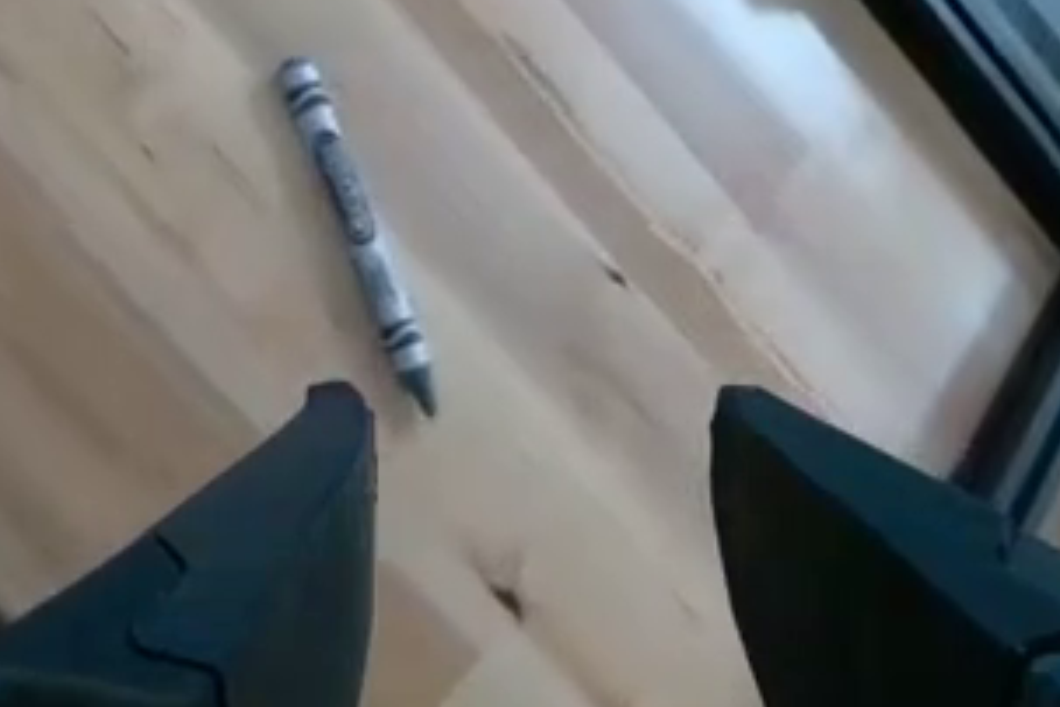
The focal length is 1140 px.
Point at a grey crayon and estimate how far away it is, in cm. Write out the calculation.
Position in the image: (306, 92)
Endpoints: (291, 59), (432, 414)
Size in the image = sqrt((432 - 291)**2 + (414 - 59)**2) = 382 px
Actual size ~ 9.2 cm
Depth = focal length * actual size / size in the image = 1140 * 9.2 / 382 = 27.5 cm
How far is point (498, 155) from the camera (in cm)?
30.1
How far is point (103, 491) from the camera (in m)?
0.238
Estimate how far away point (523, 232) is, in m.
0.298
